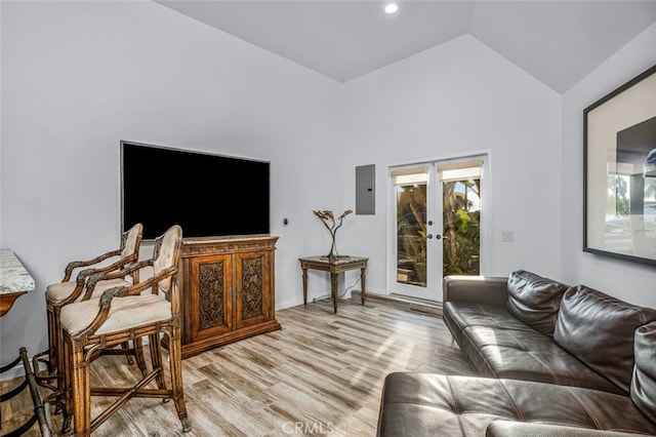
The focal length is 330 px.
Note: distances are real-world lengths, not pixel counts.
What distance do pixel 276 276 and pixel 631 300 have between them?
3.45 metres

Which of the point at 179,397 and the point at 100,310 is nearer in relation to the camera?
the point at 100,310

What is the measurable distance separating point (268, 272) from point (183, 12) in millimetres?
2829

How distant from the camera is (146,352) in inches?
117

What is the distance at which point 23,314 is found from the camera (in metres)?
2.60

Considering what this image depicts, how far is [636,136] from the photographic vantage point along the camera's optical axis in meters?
2.06

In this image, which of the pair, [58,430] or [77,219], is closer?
[58,430]

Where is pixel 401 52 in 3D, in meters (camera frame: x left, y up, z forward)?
(-0.96, 2.16, 4.33)

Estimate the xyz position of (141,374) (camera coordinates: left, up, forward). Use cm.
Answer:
(142, -119, 253)

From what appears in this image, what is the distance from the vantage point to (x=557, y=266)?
11.0 ft

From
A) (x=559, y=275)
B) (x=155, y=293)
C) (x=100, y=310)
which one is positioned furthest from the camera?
(x=559, y=275)

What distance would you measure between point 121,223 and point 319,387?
224cm

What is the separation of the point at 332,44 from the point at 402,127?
1.39 m

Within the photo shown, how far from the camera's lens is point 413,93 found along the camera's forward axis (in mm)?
4418

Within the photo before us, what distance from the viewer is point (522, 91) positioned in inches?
139

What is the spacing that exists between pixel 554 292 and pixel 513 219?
4.71 ft

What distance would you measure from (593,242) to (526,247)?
3.10 feet

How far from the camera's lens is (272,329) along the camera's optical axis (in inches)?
137

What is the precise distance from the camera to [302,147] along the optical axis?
4684 mm

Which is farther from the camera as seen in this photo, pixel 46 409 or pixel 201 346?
pixel 201 346

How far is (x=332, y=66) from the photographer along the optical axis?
15.3 ft

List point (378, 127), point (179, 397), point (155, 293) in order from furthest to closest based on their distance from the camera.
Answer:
point (378, 127)
point (155, 293)
point (179, 397)

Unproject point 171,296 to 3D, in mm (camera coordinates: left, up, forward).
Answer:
(925, -464, 1965)
